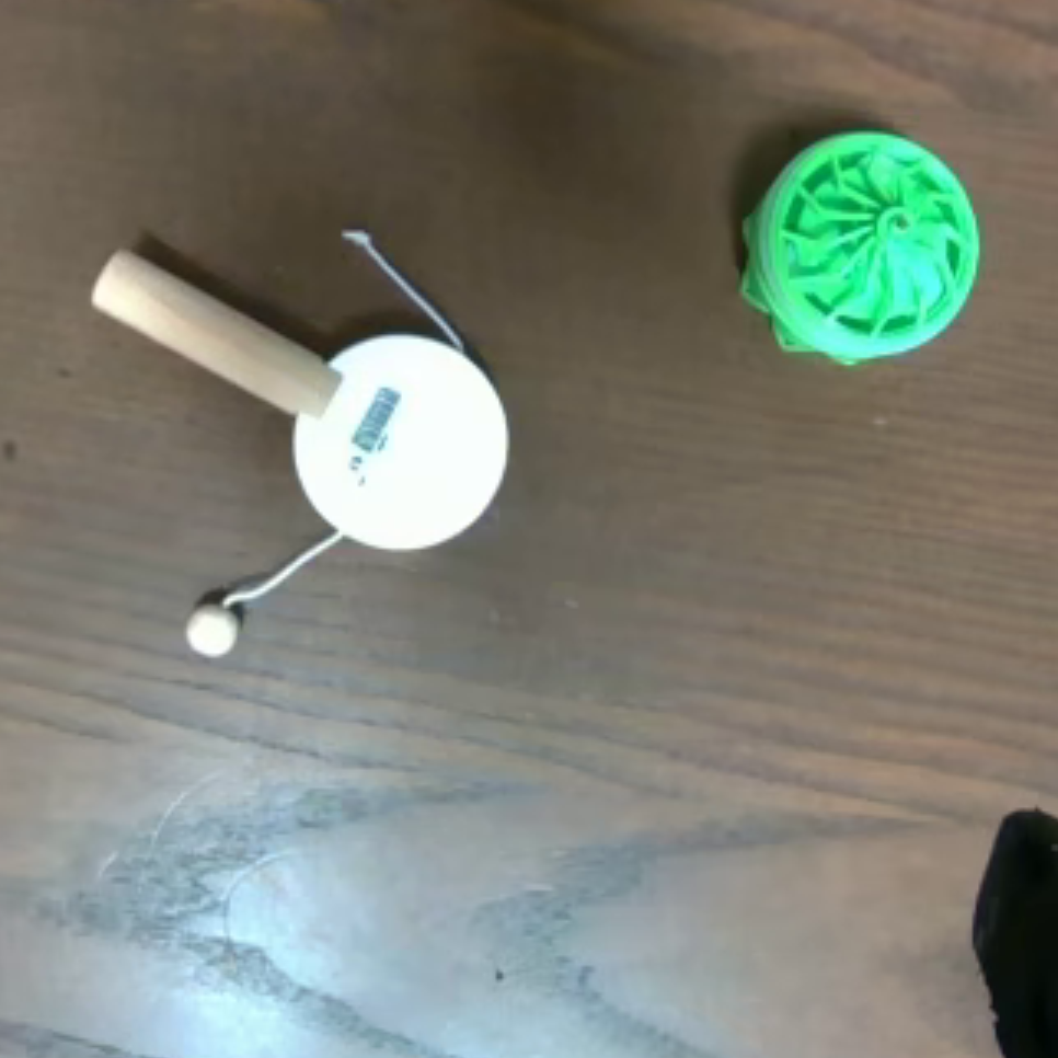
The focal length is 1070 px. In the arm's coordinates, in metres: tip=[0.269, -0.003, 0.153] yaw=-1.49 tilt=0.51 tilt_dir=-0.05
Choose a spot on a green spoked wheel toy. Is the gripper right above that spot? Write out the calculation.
Green spoked wheel toy: at (859, 228)
Going straight down, the gripper lands at: (401, 666)
Offset right in the image ≈ 0.100 m
Offset up in the image ≈ 0.101 m
Image right, in the arm's axes = (cos(yaw), sin(yaw)) = (cos(-1.49), sin(-1.49)) = (0.081, -0.997)
Image up, in the arm's axes = (-sin(yaw), cos(yaw)) = (0.997, 0.081)
Move = offset right × image right + offset up × image up = 0.100 × (0.081, -0.997) + 0.101 × (0.997, 0.081) = (0.109, -0.092) m
Target = tip + move = (0.269, -0.003) + (0.109, -0.092) = (0.378, -0.095) m
Distance to move = √(0.109² + (-0.092)²) = 0.143 m
Lined up (within 0.02 m)? 0.143 ≥ 0.02, so no
